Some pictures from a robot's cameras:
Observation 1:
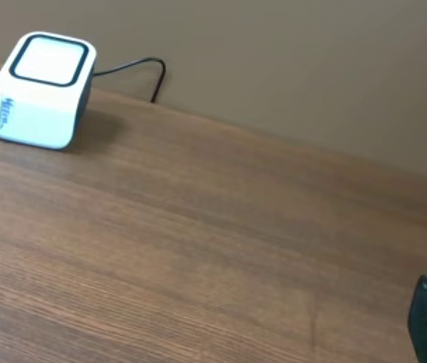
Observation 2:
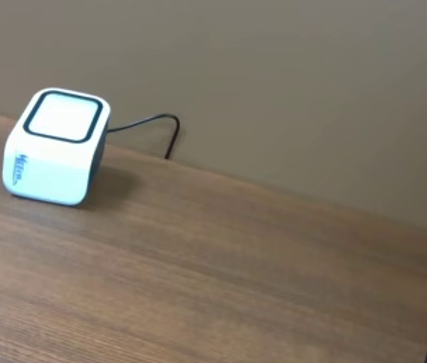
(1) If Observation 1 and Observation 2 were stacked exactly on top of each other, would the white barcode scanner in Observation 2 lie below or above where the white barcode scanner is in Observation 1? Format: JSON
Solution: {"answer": "below"}
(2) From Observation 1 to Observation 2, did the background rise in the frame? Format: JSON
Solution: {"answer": "no"}
